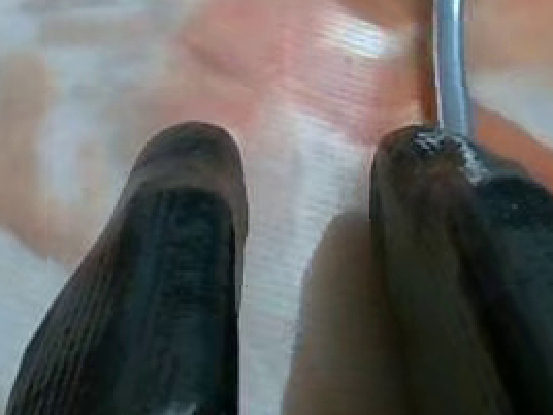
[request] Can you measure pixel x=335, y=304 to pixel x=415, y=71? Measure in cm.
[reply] About 4.2 centimeters.
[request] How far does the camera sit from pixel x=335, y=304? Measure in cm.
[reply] The depth is 10.6 centimeters.
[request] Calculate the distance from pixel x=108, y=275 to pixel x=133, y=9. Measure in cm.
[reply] They're about 7.0 centimeters apart.
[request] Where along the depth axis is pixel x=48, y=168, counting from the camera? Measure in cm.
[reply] The camera is 10.7 centimeters from pixel x=48, y=168.
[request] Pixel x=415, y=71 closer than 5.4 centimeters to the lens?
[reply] nope
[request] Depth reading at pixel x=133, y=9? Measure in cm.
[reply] I'd estimate 12.6 centimeters.
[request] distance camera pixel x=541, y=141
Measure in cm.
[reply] Roughly 12.7 centimeters from the viewpoint.
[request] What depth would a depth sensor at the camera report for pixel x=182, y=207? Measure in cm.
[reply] It's roughly 7.2 centimeters from the lens.
